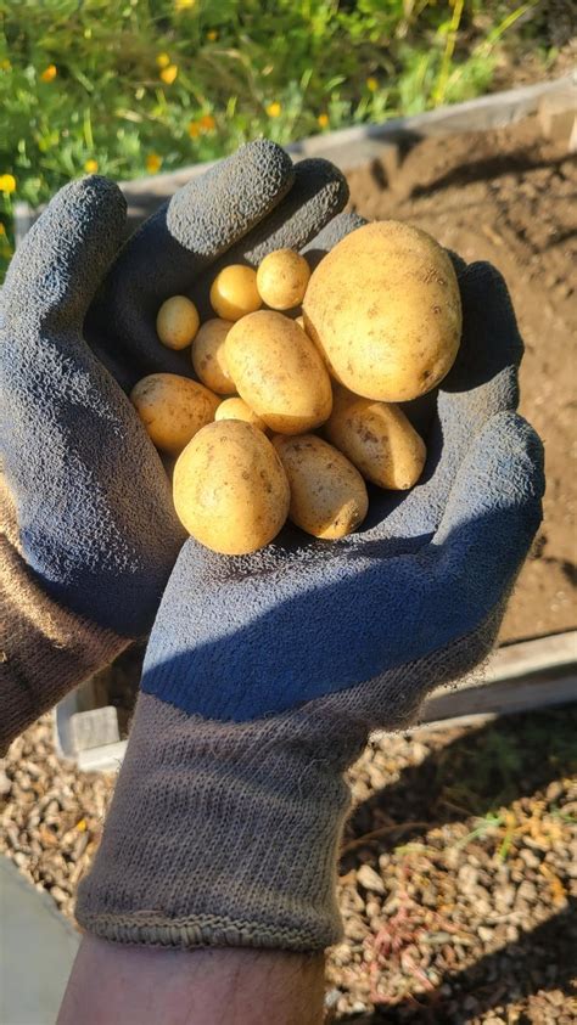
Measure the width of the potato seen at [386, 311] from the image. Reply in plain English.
Edge to edge, the potato seen at [386, 311] spans 5.3 centimetres.

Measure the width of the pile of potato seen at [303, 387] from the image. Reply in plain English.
Edge to edge, the pile of potato seen at [303, 387] spans 10.7 centimetres.

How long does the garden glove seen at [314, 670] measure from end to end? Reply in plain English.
At its longest, the garden glove seen at [314, 670] measures roughly 21.8 centimetres.

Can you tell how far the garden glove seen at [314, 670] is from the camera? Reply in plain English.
Measured from the camera, the garden glove seen at [314, 670] is 33.7 centimetres away.

